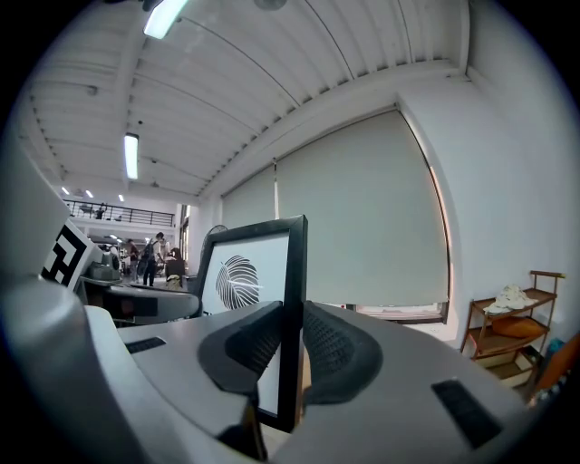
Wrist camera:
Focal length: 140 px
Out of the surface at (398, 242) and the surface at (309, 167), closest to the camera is the surface at (398, 242).
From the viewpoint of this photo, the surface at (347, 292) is 1.38 m away.
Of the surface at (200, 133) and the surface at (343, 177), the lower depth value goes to the surface at (343, 177).
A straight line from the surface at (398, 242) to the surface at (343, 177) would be 0.95 m long.
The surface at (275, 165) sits 2.22 m from the camera.
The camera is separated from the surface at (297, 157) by 1.96 m.
